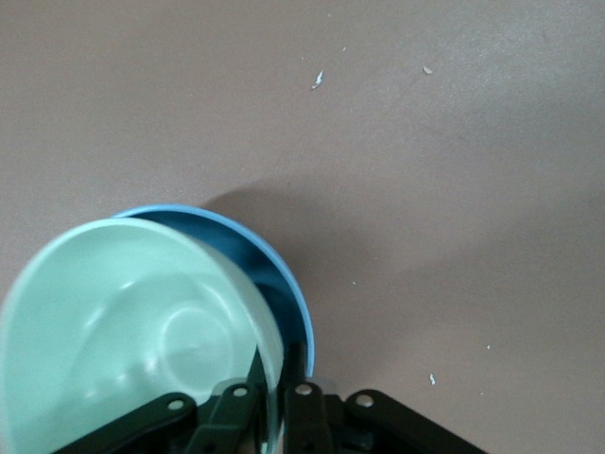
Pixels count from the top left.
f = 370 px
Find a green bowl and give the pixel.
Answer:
<133, 322>
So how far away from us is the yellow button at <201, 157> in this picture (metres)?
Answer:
Yellow button not found.
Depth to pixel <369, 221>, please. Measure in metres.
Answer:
0.203 metres.
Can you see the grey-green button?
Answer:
No.
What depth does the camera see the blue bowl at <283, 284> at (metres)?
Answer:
0.196 metres.
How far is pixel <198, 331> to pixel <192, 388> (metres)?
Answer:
0.030 metres.
